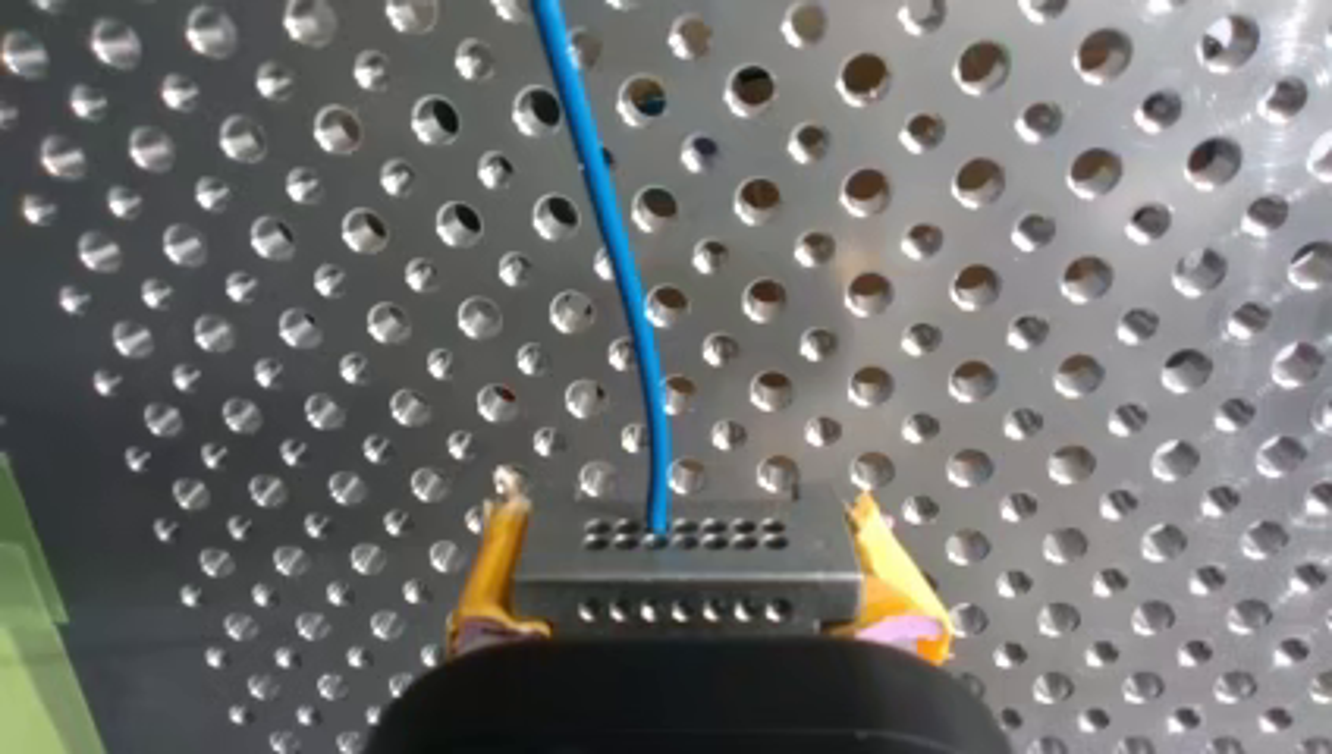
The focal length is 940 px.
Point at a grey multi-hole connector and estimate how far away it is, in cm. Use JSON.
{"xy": [752, 567], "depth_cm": 11.2}
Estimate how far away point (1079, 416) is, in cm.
19.2
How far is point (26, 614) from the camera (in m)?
0.252
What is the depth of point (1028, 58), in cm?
16.4
